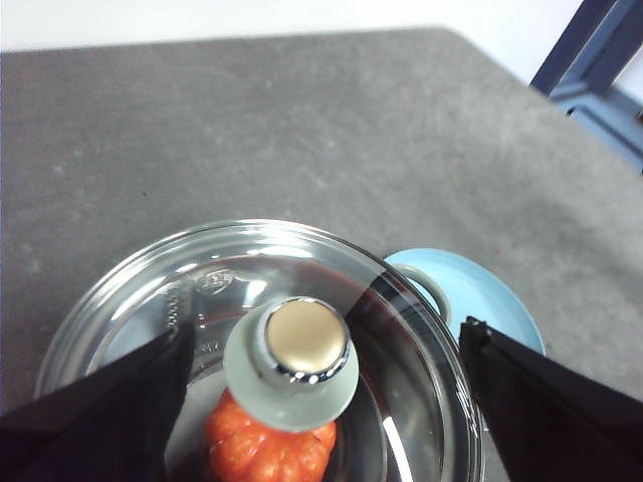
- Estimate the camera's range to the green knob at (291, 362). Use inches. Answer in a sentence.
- Seen from the camera, the green knob at (291, 362) lies at a depth of 8.2 in.
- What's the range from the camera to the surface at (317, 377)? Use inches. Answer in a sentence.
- Seen from the camera, the surface at (317, 377) lies at a depth of 8.3 in.
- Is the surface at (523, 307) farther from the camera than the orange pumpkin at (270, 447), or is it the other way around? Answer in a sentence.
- Measured from the camera, the farther of the surface at (523, 307) and the orange pumpkin at (270, 447) is the surface at (523, 307).
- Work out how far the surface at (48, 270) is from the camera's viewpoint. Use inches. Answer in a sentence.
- In this image, the depth of the surface at (48, 270) is roughly 16.0 in.
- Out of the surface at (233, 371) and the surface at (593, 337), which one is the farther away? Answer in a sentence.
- Measured from the camera, the farther of the surface at (233, 371) and the surface at (593, 337) is the surface at (593, 337).
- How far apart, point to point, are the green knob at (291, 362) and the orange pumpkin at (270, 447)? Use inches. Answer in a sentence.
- A straight line from the green knob at (291, 362) to the orange pumpkin at (270, 447) would be 2.8 in long.
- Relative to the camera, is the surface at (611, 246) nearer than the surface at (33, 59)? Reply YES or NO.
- NO
